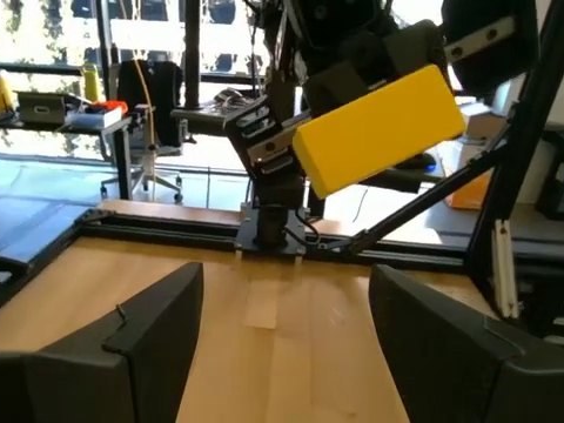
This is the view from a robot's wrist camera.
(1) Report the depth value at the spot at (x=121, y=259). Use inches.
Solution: About 25.6 in.
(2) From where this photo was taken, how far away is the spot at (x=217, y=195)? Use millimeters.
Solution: 3125 mm.
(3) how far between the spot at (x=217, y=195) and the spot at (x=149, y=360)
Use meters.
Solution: ~3.107 m
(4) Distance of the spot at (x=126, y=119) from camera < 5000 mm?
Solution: yes
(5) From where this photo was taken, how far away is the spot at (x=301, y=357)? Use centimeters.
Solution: The camera is 49.0 cm from the spot at (x=301, y=357).
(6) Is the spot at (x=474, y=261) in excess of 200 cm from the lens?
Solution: no
